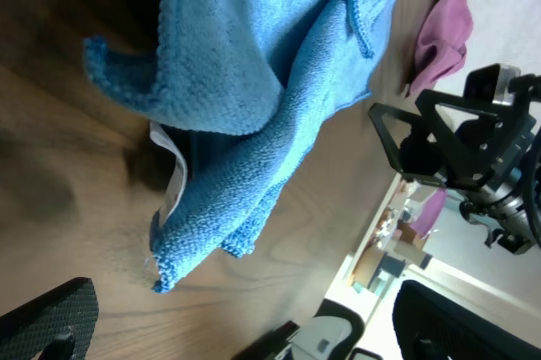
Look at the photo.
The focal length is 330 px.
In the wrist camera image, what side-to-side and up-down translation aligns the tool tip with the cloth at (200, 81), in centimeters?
Go 1.0 centimeters left and 5.8 centimeters up.
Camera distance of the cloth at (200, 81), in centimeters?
The camera is 8.3 centimeters from the cloth at (200, 81).
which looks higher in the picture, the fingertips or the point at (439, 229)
In the picture, the point at (439, 229) appears higher than the fingertips.
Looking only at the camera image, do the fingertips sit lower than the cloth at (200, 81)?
Yes.
